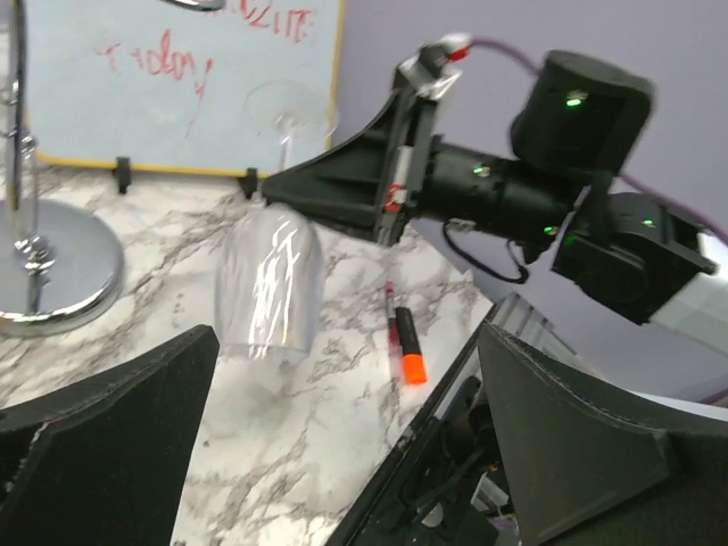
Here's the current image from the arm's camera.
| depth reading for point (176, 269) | 48.5cm |
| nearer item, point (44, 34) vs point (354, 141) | point (354, 141) |
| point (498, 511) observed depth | 49.1cm |
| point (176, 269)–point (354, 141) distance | 28.1cm |
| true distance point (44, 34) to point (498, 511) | 67.9cm |
